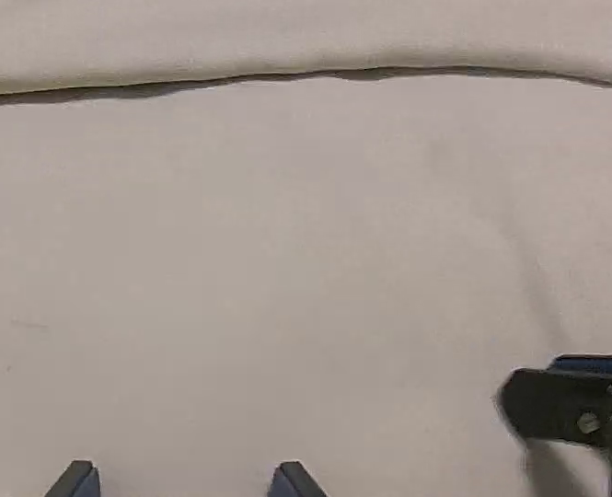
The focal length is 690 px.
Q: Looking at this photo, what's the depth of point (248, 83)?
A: About 246 mm from the camera.
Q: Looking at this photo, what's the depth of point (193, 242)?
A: About 198 mm from the camera.
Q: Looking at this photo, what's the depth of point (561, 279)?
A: About 227 mm from the camera.
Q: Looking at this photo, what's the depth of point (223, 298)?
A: About 189 mm from the camera.
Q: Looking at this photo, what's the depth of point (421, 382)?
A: About 190 mm from the camera.
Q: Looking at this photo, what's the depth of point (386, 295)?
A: About 206 mm from the camera.
